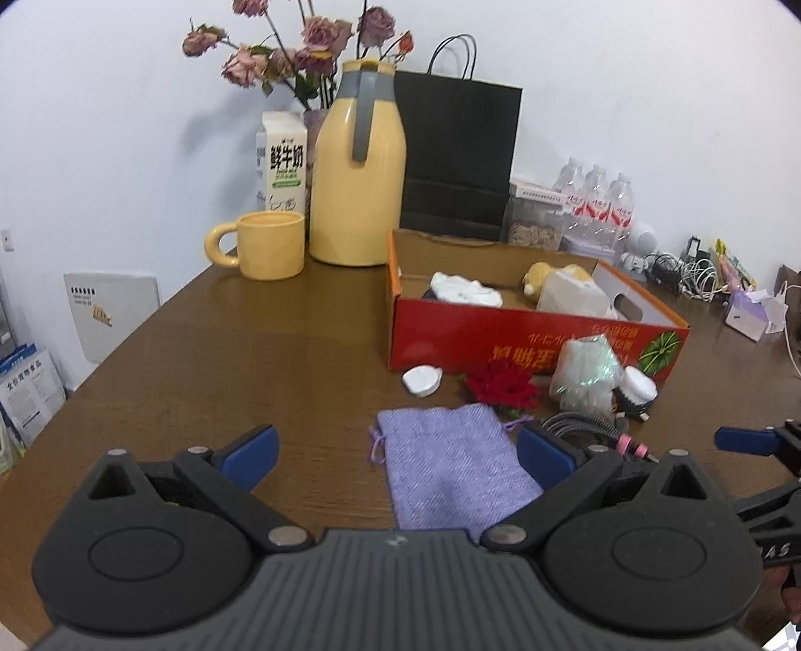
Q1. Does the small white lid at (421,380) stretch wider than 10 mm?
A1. Yes

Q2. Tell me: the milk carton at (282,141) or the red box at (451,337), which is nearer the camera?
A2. The red box

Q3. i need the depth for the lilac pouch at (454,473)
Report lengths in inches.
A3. ~8.8 in

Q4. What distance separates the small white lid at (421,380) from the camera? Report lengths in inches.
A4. ~11.7 in

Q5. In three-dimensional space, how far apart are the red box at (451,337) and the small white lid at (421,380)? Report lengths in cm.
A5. ~4.3 cm

